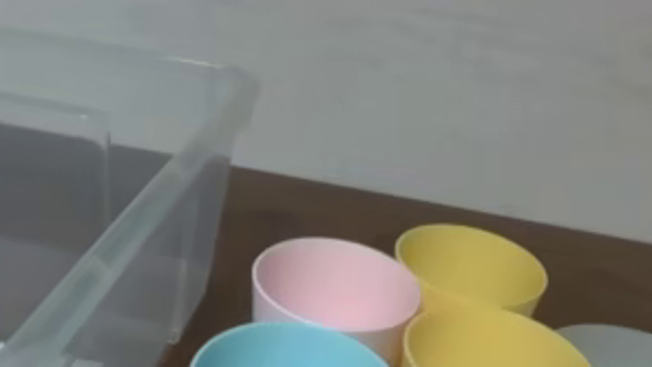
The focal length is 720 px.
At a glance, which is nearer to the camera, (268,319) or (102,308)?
(102,308)

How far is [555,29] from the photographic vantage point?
0.556m

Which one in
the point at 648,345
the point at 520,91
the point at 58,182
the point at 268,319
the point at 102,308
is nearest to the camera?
the point at 102,308

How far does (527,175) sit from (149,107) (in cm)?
32.8

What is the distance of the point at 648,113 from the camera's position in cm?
57.1

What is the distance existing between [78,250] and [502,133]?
34.1 cm

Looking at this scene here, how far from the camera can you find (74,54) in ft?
1.354

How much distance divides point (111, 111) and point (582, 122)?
362mm

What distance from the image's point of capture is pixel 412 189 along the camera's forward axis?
24.45 inches

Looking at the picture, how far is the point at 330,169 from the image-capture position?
623mm

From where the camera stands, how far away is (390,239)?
0.549 meters

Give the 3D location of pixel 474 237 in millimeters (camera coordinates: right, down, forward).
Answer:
(79, 30, 390)

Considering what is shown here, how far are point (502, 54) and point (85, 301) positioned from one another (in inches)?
17.37

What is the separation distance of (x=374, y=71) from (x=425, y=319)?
12.31 inches

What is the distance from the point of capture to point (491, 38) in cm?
56.3

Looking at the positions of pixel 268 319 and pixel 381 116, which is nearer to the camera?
pixel 268 319

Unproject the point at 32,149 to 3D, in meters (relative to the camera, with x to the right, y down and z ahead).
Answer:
(-0.181, -0.021, 0.435)

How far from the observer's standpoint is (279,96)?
60.2 centimetres

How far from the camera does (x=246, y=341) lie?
10.83 inches

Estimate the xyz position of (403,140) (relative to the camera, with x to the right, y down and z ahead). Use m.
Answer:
(0.063, -0.034, 0.605)

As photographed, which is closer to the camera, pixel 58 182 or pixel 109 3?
pixel 58 182

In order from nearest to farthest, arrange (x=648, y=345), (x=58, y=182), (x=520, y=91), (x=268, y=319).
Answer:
(x=268, y=319)
(x=648, y=345)
(x=58, y=182)
(x=520, y=91)

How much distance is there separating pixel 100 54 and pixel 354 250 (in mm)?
188
